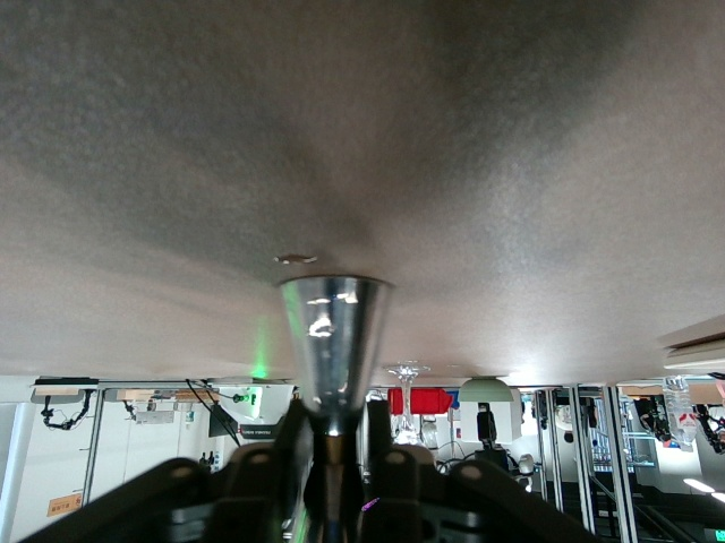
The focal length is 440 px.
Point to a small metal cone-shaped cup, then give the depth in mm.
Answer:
(334, 334), 133 mm

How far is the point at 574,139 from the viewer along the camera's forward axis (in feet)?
0.208

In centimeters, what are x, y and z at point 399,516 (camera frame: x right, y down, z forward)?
(0.7, 4.8, 8.8)

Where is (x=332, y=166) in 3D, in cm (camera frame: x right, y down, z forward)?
(-0.5, -1.8, 7.1)

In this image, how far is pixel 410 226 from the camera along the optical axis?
97 millimetres

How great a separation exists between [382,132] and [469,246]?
0.178 feet

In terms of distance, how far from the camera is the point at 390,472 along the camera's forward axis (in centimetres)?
11.2

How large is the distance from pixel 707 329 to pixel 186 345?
13.41 inches

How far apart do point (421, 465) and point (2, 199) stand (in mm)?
112

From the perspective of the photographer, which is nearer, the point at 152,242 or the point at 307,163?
the point at 307,163

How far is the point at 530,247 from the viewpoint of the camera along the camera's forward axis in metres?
0.110

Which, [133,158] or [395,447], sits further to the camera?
[395,447]

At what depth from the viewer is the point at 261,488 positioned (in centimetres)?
10.3

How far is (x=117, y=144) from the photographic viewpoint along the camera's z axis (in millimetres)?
64

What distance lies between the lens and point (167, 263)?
12.2 cm

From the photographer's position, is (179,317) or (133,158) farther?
(179,317)

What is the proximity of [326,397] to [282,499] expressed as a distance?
3.1 centimetres

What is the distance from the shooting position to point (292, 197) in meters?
0.082
